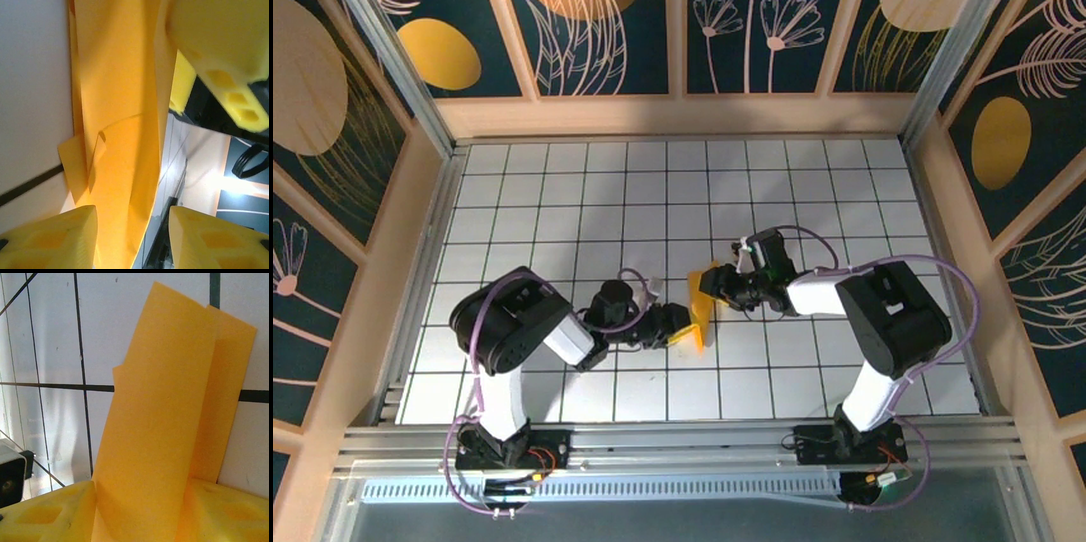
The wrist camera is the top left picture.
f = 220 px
(1) Which is the far one, pixel (x=248, y=237) or pixel (x=107, y=240)?
Solution: pixel (x=107, y=240)
(2) How much more remote from the camera is the paper located at (x=118, y=112) than pixel (x=25, y=55), in meters? Digits only.
Solution: 0.029
(3) Give the depth of pixel (x=95, y=78) relative to the camera. Answer in meters. Digits only.
Solution: 0.088
(4) From where the camera stands, is pixel (x=38, y=122) or pixel (x=190, y=111) closer?
Solution: pixel (x=38, y=122)
(5) Quick one: depth of pixel (x=172, y=40), in meters? Digits only.
Solution: 0.083
(6) dist the paper located at (x=118, y=112) to pixel (x=38, y=122), in meters? Digits only.
Solution: 0.034
